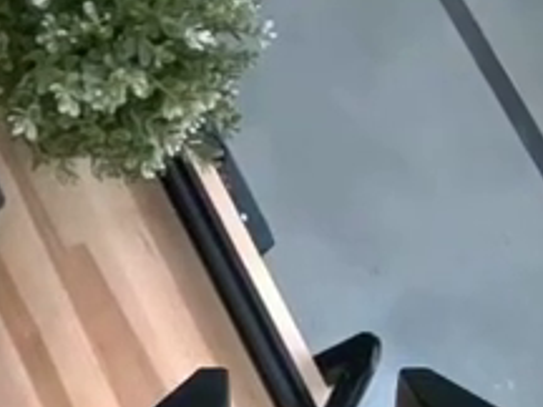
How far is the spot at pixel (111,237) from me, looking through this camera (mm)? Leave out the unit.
553
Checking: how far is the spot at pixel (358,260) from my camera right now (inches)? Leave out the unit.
65.3
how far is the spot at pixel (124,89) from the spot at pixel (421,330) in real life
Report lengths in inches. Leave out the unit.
52.7
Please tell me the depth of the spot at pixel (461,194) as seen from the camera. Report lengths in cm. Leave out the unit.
183.6
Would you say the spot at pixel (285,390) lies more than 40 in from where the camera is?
No.
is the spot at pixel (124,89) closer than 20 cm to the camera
No.
